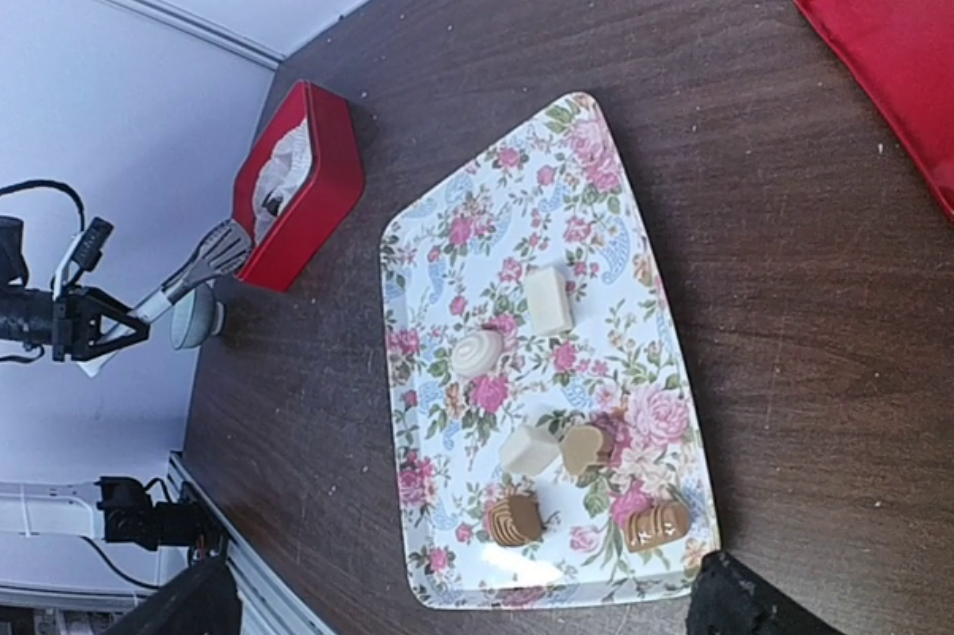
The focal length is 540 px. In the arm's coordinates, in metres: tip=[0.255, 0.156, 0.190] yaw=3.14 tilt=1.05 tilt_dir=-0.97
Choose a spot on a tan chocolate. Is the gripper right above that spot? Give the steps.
Tan chocolate: pixel (660, 524)
Going straight down, the gripper lands at: (739, 525)
Error right in the picture ≈ -0.032 m
Error up in the picture ≈ 0.005 m
Picture right, in the arm's axes = (cos(yaw), sin(yaw)) = (cos(3.14), sin(3.14)) = (-1.000, 0.002)
Picture up, in the arm's axes = (-sin(yaw), cos(yaw)) = (-0.002, -1.000)
Move = error right · picture right + error up · picture up = -0.032 · (-1.000, 0.002) + 0.005 · (-0.002, -1.000) = (0.032, -0.005) m
Goal = tip + move = (0.255, 0.156) + (0.032, -0.005) = (0.287, 0.151) m
Length of the move = √(0.032² + (-0.005)²) = 0.032 m
Lined up (within 0.02 m)? 0.032 ≥ 0.02, so no
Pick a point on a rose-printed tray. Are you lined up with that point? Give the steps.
Rose-printed tray: pixel (544, 198)
Going straight down, the gripper lands at: (739, 525)
Error right in the picture ≈ -0.088 m
Error up in the picture ≈ 0.206 m
Picture right, in the arm's axes = (cos(yaw), sin(yaw)) = (cos(3.14), sin(3.14)) = (-1.000, 0.002)
Picture up, in the arm's axes = (-sin(yaw), cos(yaw)) = (-0.002, -1.000)
Move = error right · picture right + error up · picture up = -0.088 · (-1.000, 0.002) + 0.206 · (-0.002, -1.000) = (0.088, -0.206) m
Goal = tip + move = (0.255, 0.156) + (0.088, -0.206) = (0.343, -0.050) m
Length of the move = √(0.088² + (-0.206)²) = 0.224 m
Lined up (within 0.02 m)? 0.224 ≥ 0.02, so no
